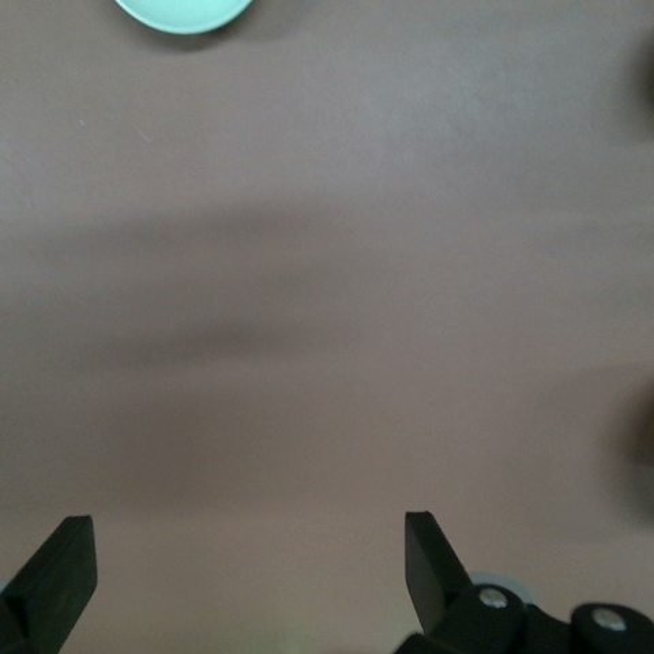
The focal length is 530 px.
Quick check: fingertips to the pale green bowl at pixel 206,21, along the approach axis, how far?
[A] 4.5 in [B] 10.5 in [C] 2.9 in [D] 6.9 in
B
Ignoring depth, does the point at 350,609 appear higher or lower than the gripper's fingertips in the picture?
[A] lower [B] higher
A
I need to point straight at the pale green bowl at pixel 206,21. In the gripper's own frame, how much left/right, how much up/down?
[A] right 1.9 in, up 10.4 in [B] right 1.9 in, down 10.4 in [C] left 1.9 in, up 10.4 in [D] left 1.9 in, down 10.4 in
C
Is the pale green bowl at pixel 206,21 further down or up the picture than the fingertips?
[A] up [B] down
A
